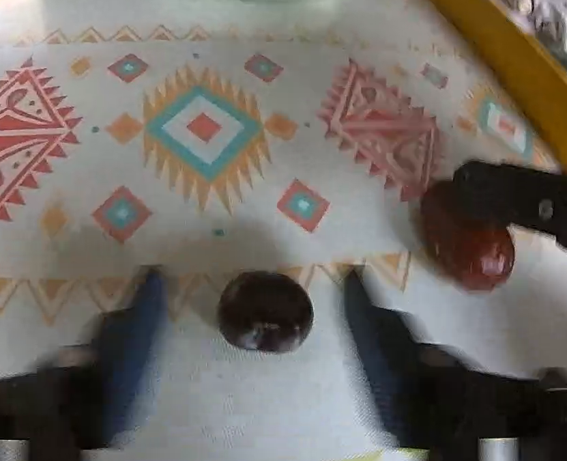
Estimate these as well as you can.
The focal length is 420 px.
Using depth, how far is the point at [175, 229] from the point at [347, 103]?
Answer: Best guess: 11.3 centimeters.
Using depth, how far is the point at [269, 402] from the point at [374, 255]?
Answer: Best guess: 6.9 centimeters.
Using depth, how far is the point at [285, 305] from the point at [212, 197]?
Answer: Best guess: 6.0 centimeters.
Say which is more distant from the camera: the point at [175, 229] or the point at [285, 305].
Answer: Probably the point at [175, 229].
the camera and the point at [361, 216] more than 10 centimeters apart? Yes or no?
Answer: yes
